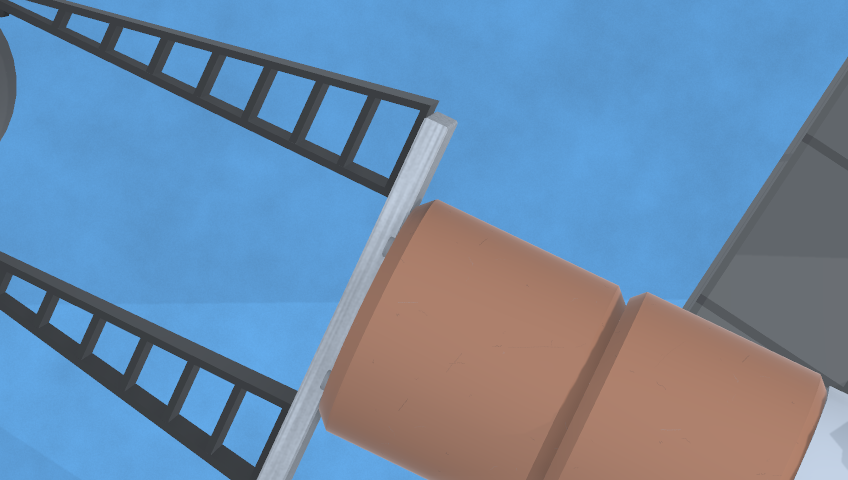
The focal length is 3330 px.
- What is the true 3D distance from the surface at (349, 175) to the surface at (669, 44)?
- about 113.8 cm
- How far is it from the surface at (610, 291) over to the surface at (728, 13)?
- about 114.2 cm
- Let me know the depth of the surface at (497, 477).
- about 74.8 cm
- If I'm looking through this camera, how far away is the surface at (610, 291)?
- about 75.8 cm
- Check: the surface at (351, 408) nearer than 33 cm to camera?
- no
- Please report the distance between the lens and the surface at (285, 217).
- about 188.5 cm
